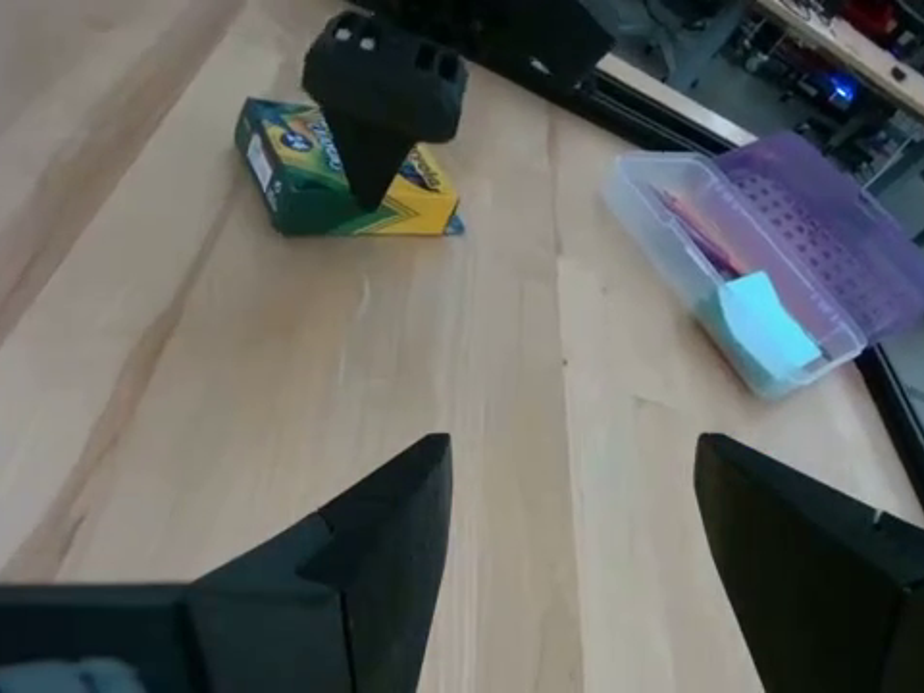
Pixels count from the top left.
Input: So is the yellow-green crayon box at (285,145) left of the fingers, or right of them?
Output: That's left.
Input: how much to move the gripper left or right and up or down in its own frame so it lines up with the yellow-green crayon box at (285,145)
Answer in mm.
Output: You'd move 121 mm left and 43 mm up.
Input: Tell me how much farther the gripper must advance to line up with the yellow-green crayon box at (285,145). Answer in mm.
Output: I'd say 221 mm.
